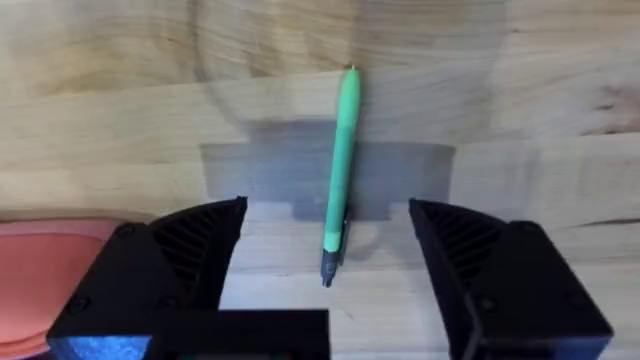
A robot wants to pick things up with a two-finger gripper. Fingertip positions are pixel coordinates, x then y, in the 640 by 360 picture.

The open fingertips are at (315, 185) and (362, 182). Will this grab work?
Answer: Yes

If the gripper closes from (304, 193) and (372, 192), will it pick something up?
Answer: Yes

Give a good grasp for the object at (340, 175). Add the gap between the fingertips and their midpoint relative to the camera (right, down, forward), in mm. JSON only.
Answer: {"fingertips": [[310, 189], [367, 195]], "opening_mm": 34, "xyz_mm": [9, 10, 219]}

